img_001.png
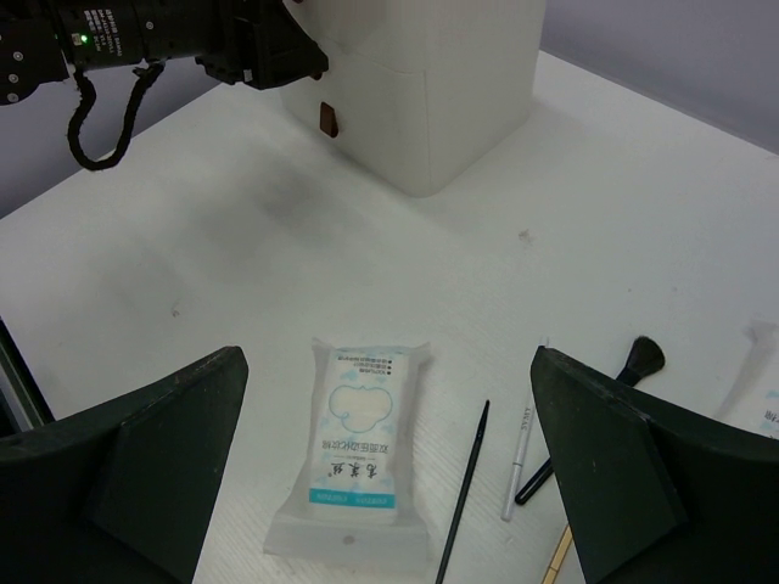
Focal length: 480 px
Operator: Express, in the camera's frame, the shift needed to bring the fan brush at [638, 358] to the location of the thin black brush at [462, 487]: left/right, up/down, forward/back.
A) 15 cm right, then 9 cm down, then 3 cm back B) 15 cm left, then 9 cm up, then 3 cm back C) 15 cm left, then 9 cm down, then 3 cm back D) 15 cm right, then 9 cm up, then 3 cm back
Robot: C) 15 cm left, then 9 cm down, then 3 cm back
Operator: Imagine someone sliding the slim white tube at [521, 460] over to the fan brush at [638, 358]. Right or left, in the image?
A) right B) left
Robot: A) right
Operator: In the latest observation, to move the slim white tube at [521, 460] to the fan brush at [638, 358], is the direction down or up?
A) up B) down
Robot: A) up
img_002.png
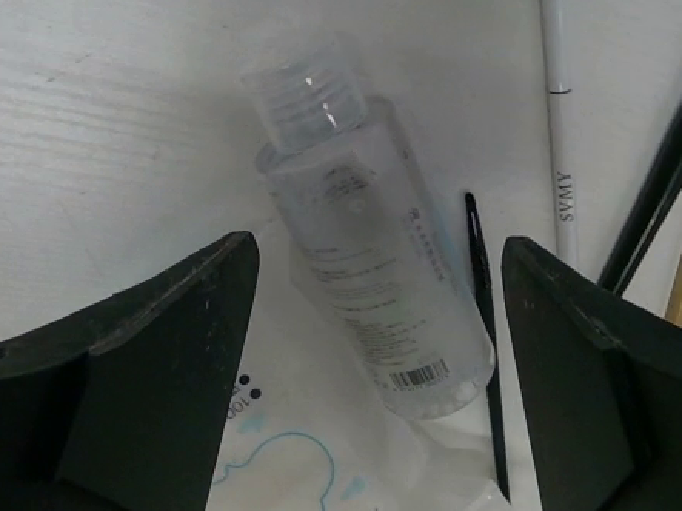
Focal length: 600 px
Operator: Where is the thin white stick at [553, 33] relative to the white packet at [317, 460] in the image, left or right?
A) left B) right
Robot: B) right
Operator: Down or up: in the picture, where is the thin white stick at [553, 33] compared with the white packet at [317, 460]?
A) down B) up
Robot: B) up
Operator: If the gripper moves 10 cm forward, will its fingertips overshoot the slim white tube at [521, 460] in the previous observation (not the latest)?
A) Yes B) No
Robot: A) Yes
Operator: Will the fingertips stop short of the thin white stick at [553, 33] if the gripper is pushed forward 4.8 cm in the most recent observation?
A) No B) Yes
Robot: B) Yes
